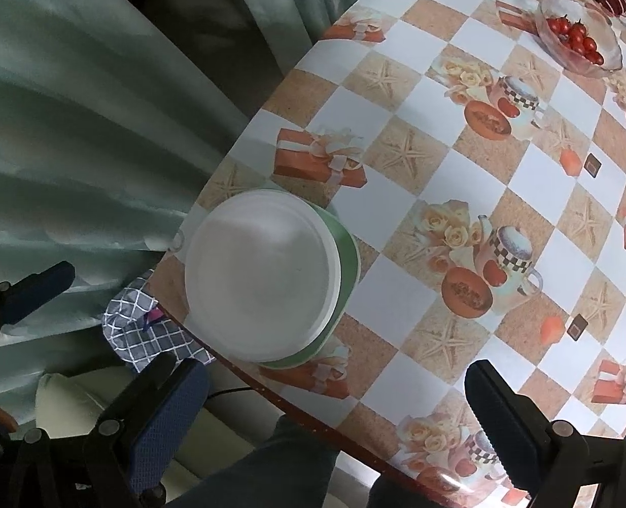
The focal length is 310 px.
Input: Are the camera and the point at 446,486 separated by more than 40 centimetres? (Y/N)
Output: N
Input: For the log: distance between the point at 446,486 and the point at 405,332 in cm? Number only.
Output: 20.2
Input: From the camera, how far is the point at 221,176 in cm? Number only.
Output: 33.0
Input: How far off is the point at 453,314 from the point at 442,59 in cm? Number only.
Output: 27.6
Input: Looking at this photo, what's the depth of the point at 580,352 in cm? Number only.
Output: 23.1
